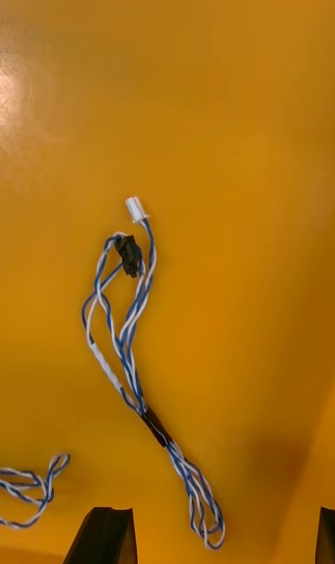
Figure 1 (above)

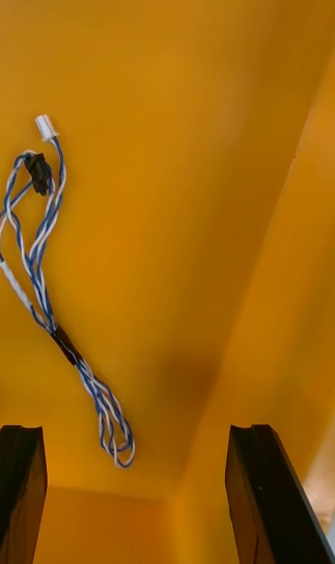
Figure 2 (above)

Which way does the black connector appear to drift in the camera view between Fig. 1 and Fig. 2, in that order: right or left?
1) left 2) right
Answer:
1)
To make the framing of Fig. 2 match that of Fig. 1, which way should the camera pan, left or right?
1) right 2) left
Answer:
2)
